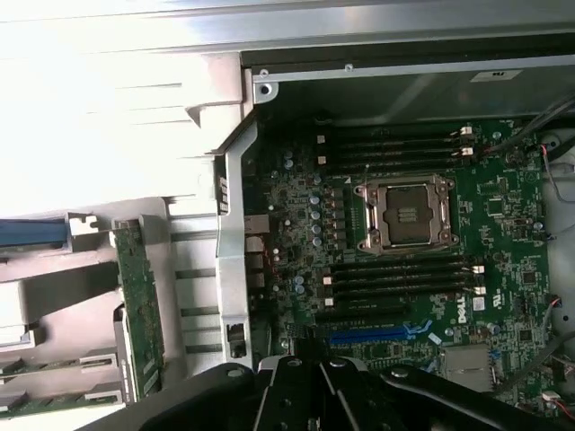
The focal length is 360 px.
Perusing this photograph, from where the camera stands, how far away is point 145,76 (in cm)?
37.1

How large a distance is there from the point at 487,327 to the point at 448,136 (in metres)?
0.196

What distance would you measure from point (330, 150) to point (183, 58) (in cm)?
18.3

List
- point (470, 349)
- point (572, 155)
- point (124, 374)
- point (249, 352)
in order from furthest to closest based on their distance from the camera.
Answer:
point (572, 155), point (470, 349), point (124, 374), point (249, 352)

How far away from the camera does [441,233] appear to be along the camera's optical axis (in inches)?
13.83

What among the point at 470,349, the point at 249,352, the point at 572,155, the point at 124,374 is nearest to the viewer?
the point at 249,352

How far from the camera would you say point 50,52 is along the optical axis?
0.371 metres

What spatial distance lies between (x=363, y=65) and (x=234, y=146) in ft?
0.296

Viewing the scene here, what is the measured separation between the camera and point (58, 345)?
35.9 cm

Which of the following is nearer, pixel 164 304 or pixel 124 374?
pixel 124 374

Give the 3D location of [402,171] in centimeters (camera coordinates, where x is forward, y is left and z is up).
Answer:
(35.6, -11.7, 4.9)

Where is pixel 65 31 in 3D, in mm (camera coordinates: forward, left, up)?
(371, 235, 200)

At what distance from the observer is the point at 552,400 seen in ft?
1.157

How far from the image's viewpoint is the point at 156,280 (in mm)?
363

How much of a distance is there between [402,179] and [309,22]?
7.50 inches

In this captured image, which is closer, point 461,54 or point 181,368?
point 461,54

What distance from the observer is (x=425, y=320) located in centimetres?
35.4

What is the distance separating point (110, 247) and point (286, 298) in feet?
0.614

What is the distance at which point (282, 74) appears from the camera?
206mm

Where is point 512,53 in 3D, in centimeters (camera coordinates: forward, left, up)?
(22.6, -14.6, 10.8)

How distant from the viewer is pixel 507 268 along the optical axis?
0.357 metres

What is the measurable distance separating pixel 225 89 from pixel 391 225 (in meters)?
0.219

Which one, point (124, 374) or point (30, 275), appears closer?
point (124, 374)
